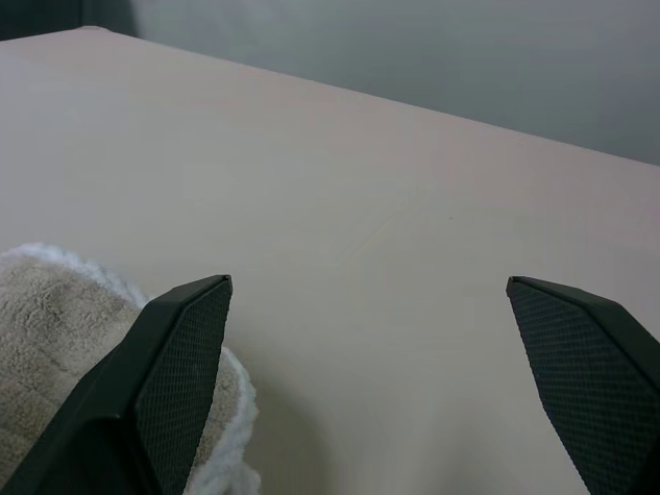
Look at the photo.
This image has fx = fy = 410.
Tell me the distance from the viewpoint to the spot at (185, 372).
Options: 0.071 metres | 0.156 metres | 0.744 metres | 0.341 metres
0.071 metres
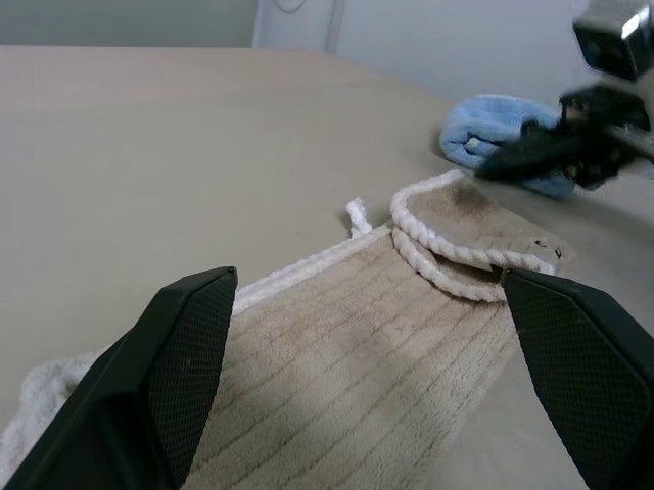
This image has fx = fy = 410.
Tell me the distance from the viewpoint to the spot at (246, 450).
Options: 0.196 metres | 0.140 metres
0.140 metres
